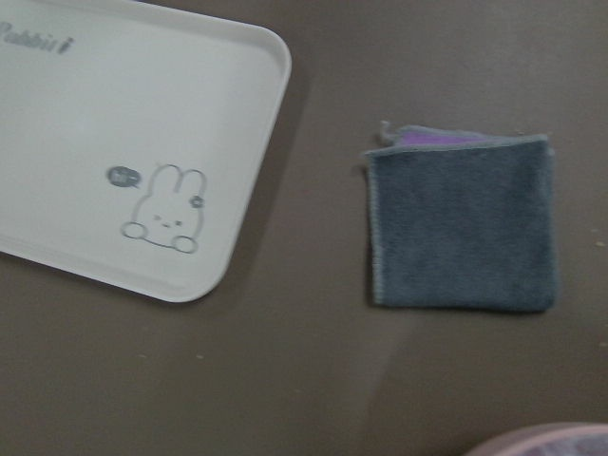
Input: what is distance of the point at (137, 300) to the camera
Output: ~32.5 cm
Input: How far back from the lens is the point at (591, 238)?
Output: ~30.9 cm
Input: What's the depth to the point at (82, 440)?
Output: ~30.9 cm
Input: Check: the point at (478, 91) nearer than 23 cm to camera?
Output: No
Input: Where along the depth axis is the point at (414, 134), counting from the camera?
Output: ~32.2 cm
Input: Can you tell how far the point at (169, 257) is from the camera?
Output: ~32.7 cm
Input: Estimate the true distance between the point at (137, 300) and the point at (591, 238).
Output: ~33.0 cm
